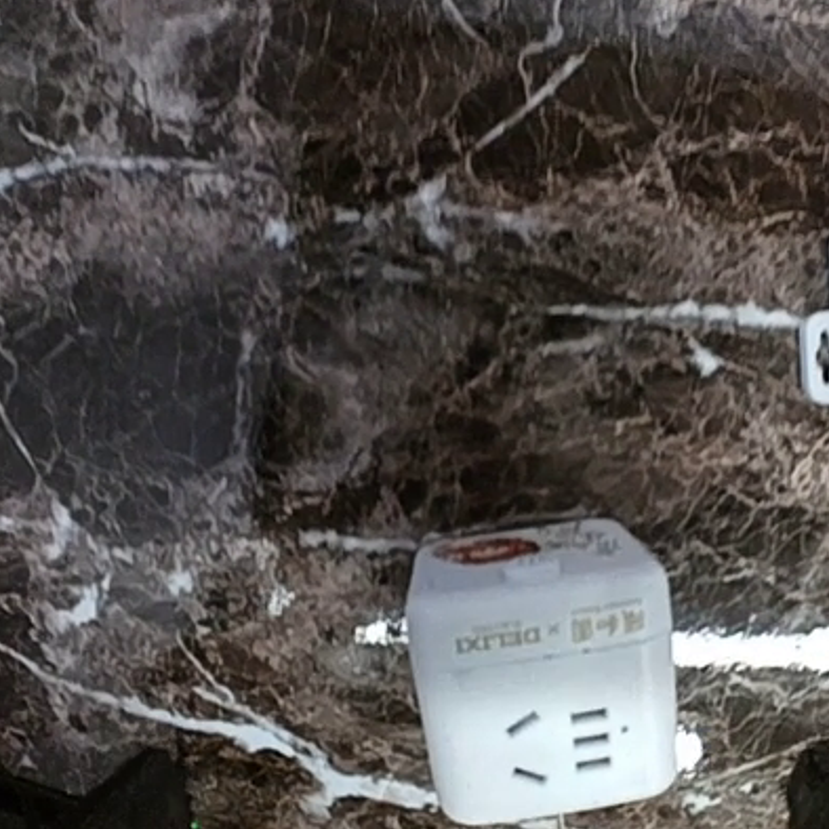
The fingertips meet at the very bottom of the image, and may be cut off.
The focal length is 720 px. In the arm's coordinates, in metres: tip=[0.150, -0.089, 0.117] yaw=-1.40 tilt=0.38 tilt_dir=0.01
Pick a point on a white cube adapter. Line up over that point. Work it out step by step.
White cube adapter: pixel (546, 672)
Spot straight below the gripper: (483, 670)
Error right in the picture ≈ 0.013 m
Error up in the picture ≈ -0.001 m
Picture right, in the arm's axes = (cos(yaw), sin(yaw)) = (cos(-1.40), sin(-1.40)) = (0.170, -0.985)
Picture up, in the arm's axes = (-sin(yaw), cos(yaw)) = (0.985, 0.170)
Move = error right * picture right + error up * picture up = 0.013 * (0.170, -0.985) + (-0.001) * (0.985, 0.170) = (0.001, -0.013) m
Target = tip + move = (0.150, -0.089) + (0.001, -0.013) = (0.151, -0.102) m
Length of the move = sqrt(0.001^2 + (-0.013)^2) = 0.013 m
Lined up already (within 0.02 m)? 0.013 < 0.02, so yes
